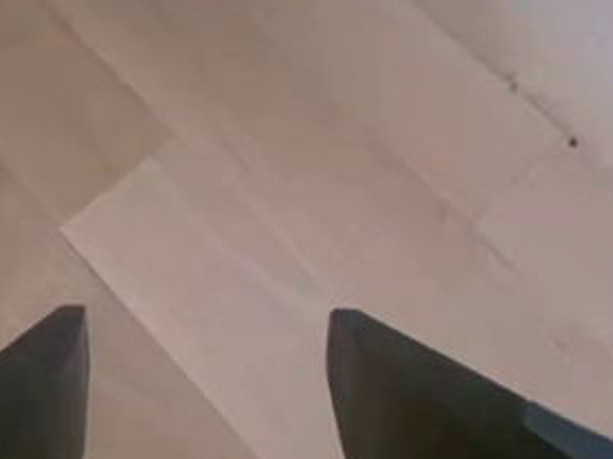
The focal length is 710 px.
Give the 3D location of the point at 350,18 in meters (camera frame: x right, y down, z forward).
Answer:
(0.014, -0.071, 0.249)

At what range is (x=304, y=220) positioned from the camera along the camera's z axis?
0.717ft

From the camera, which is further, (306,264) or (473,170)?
(473,170)

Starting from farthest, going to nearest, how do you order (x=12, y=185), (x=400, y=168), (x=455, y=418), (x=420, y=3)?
(x=420, y=3) > (x=400, y=168) > (x=12, y=185) > (x=455, y=418)

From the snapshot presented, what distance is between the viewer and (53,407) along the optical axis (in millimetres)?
77

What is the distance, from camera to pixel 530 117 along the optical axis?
0.813ft

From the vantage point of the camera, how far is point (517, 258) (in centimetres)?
22.8

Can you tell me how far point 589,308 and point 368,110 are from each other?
0.087 metres

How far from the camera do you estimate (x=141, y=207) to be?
0.687 feet

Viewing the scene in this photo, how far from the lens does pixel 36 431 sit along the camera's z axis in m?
0.070

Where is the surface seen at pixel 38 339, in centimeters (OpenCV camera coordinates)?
(-3.4, 1.4, 8.7)

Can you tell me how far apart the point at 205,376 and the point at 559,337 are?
0.101 metres

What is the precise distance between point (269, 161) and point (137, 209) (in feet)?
0.143

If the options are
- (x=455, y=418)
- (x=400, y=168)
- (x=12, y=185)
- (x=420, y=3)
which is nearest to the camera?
(x=455, y=418)

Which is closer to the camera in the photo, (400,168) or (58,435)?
(58,435)

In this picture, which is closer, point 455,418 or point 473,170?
point 455,418

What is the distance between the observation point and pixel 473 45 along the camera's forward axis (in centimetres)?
25.4

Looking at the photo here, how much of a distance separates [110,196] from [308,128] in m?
0.066

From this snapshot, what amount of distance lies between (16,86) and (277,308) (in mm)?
108

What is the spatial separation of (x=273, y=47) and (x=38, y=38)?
0.255 ft

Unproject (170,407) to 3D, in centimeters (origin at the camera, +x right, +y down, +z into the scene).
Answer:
(-3.7, 4.8, 19.0)

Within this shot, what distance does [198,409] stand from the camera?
0.192 metres

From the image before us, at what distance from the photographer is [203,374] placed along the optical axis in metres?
0.195
